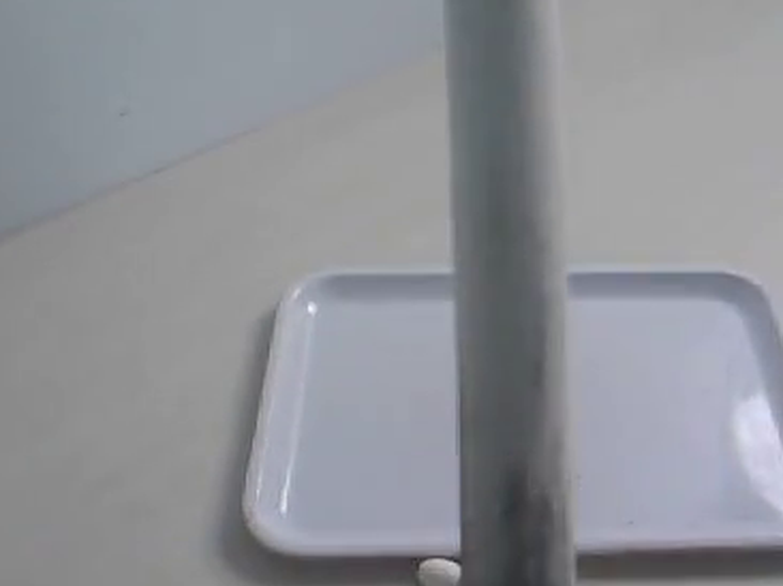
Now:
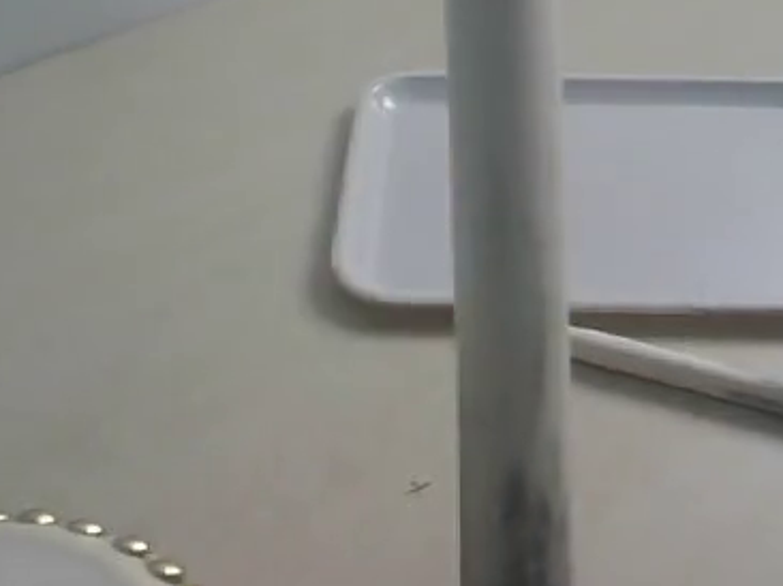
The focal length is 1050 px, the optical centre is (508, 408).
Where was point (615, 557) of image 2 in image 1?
out of view
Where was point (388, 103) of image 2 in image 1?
[311, 308]
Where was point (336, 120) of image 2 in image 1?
[257, 328]
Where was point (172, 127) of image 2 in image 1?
[84, 343]
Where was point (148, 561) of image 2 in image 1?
out of view
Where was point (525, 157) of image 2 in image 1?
moved
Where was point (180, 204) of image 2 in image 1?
[89, 437]
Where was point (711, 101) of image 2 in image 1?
[637, 294]
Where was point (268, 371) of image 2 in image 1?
out of view
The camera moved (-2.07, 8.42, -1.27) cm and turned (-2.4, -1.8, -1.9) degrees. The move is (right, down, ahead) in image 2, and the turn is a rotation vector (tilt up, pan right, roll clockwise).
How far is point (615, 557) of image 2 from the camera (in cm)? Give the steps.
Same point in image 1: out of view, so can't triangulate
Depth ≈ 36.8 cm
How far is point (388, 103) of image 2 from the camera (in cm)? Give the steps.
Same point in image 1: (311, 308)
Lens distortion: small
Without the rotation = (311, 308) rotated by (2.4, 1.8, 1.9) degrees = (348, 258)
Parallax in y = 258 - 103 = 155 px
Pixels from centre = 258 - 408 = -150 px
Depth = (focal length · move down - pixels from centre · move ahead) / parallax = (1050 · 8.42 - (-150) · (-1.27)) / 155 = (8841 - 190.5) / 155 = 8650.5 / 155 = 55.8 cm
